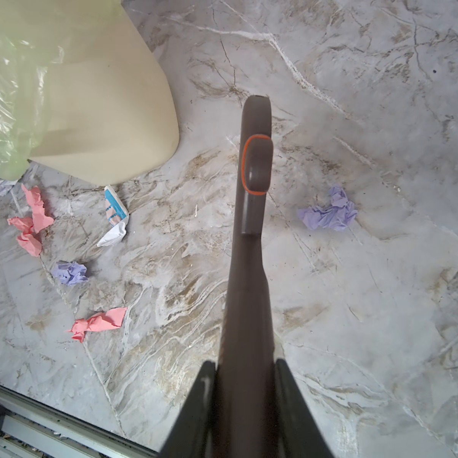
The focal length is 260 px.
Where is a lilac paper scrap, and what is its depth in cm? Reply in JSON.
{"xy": [334, 216], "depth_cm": 31.8}
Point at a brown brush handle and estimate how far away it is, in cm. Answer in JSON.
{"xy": [245, 417], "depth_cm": 7.1}
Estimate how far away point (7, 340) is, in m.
0.443
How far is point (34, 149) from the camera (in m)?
0.245
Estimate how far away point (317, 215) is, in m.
0.330
